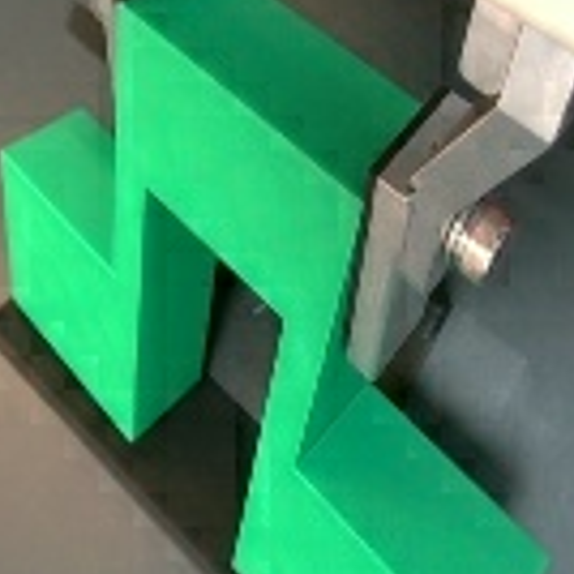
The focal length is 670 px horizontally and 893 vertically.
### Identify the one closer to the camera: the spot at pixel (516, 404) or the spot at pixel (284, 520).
spot at pixel (284, 520)

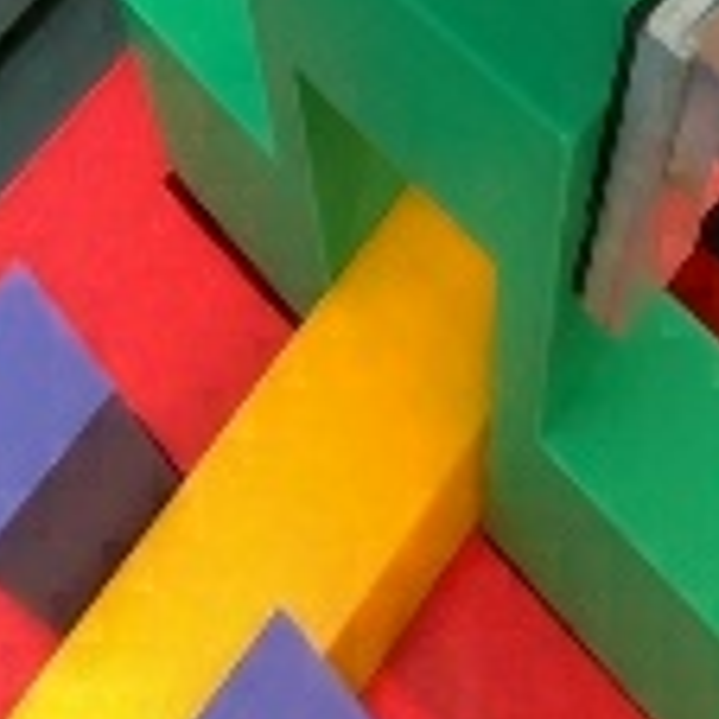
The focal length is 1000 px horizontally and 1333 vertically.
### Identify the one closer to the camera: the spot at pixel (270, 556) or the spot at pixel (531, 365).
spot at pixel (531, 365)

